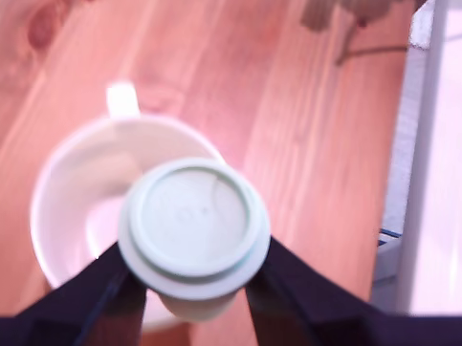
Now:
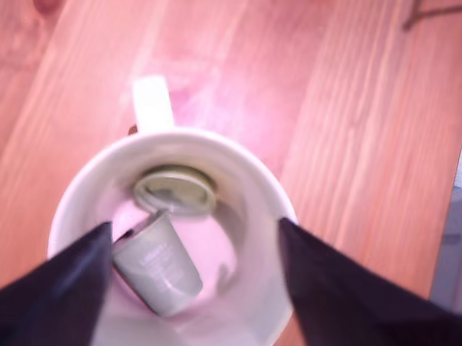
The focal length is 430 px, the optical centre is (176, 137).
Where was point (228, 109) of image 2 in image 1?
[191, 126]
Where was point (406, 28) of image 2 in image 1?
[338, 64]
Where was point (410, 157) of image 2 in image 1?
[347, 167]
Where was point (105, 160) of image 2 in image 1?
[83, 138]
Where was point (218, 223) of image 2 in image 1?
hidden
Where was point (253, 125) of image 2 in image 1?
[213, 140]
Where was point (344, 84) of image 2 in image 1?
[289, 107]
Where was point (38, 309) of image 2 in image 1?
on the gripper
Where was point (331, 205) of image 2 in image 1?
[281, 207]
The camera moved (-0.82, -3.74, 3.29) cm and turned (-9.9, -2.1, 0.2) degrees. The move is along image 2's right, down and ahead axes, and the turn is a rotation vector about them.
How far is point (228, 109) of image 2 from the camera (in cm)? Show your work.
Match in image 1: (191, 126)
Lens distortion: small
Without the rotation = (191, 126) rotated by (9.9, 2.1, -0.2) degrees = (207, 50)
Parallax in y = 50 − 109 = -59 px
Pixels from centre = 50 − 137 = -87 px
Depth = (focal length × move down − pixels from centre × move ahead) ÷ parallax = (430 × (-3.74) − (-87) × 3.29) ÷ (-59) = (-1608.2 − (-286.23)) ÷ (-59) = -1321.97 ÷ (-59) = 22.4 cm
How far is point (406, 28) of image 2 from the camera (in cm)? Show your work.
Match in image 1: (338, 64)
Lens distortion: small
Without the rotation = (338, 64) rotated by (9.9, 2.1, -0.2) degrees = (364, -18)
Parallax in y = -18 − 28 = -46 px
Pixels from centre = -18 − 137 = -155 px
Depth = (focal length × move down − pixels from centre × move ahead) ÷ parallax = (430 × (-3.74) − (-155) × 3.29) ÷ (-46) = (-1608.2 − (-509.95)) ÷ (-46) = -1098.25 ÷ (-46) = 23.9 cm
